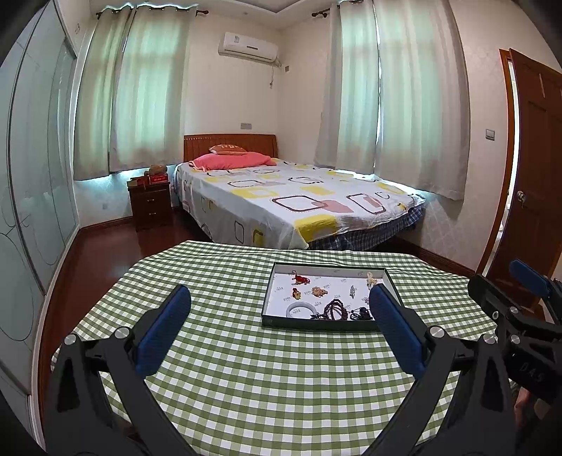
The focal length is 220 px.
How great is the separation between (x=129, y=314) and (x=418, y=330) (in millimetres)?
564

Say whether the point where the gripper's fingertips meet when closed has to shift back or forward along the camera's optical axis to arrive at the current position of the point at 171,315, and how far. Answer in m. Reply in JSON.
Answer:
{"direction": "back", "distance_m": 0.046}

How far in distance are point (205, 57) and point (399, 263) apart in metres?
3.013

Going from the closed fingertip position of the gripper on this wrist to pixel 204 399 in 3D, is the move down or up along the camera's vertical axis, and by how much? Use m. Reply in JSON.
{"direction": "down", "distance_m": 0.251}

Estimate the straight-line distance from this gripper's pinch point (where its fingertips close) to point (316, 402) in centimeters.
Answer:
29.4

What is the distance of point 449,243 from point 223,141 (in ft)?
9.222

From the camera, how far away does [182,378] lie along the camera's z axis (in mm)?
283

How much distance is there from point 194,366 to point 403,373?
1.306 ft

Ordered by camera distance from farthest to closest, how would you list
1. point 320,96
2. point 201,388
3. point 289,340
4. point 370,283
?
point 320,96, point 370,283, point 289,340, point 201,388

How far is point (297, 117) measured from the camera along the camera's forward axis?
2680 millimetres

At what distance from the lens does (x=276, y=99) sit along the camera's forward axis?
9.499 ft

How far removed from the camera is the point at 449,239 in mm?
1474

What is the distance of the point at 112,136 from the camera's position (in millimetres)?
1628

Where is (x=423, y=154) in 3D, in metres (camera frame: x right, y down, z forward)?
(1.189, -0.603, 1.447)

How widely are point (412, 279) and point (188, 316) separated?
2.139 ft

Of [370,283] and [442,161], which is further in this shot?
[442,161]

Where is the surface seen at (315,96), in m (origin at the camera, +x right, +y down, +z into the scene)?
(0.440, -1.627, 2.346)

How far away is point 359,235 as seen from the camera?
106.8cm

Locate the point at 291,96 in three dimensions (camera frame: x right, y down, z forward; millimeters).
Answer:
(152, -1830, 2667)

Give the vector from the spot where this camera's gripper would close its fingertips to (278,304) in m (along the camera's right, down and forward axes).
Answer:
(-0.006, 0.154, 0.368)

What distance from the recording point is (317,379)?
0.310m

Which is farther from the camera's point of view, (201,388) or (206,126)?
(206,126)

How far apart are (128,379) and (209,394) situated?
330 millimetres

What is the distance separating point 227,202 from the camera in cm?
121.3

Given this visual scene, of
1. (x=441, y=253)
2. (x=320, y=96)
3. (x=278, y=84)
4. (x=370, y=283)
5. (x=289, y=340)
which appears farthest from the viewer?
(x=278, y=84)

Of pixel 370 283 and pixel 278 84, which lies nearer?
pixel 370 283

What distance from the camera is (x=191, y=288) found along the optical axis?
0.531 meters
